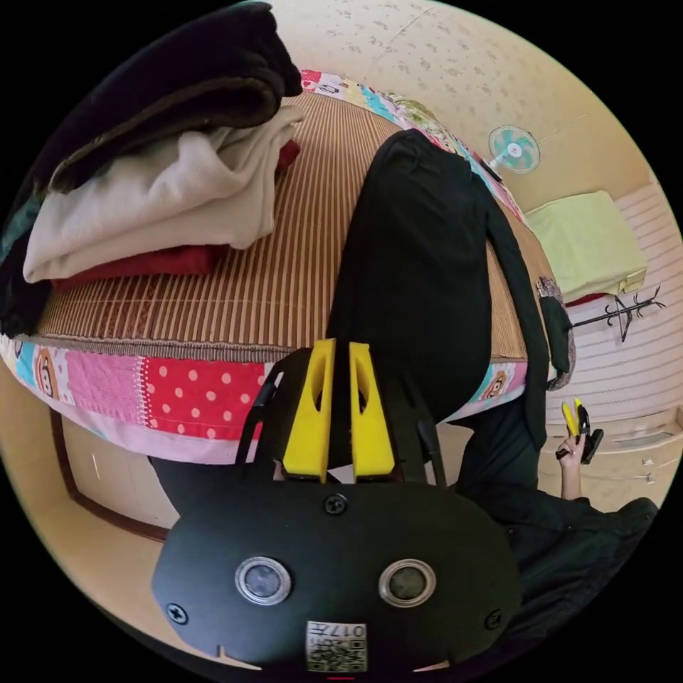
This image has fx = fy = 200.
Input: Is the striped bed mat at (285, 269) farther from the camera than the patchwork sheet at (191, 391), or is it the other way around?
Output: The striped bed mat
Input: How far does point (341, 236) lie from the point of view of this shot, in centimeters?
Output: 21.8 centimeters
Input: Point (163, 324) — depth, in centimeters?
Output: 13.8 centimeters
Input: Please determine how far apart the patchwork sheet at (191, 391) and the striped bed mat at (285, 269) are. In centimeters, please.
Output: 14.2 centimeters
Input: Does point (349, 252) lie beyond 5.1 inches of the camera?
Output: Yes
